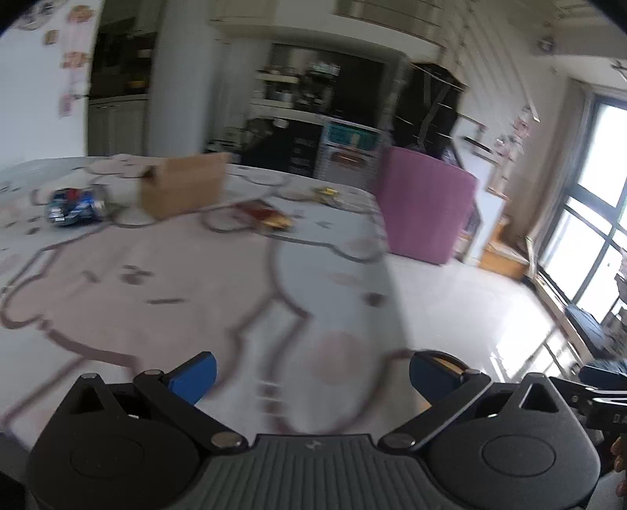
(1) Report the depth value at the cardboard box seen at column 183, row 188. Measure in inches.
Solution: about 15.4 in
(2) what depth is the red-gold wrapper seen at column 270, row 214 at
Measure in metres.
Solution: about 0.400 m
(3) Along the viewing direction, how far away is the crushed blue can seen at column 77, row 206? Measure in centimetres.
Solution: about 31.5 cm
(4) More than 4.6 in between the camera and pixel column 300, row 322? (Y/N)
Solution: Y
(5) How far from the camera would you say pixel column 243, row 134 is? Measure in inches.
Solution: about 79.4 in
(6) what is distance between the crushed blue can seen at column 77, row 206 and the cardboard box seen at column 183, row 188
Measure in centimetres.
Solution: about 17.4 cm
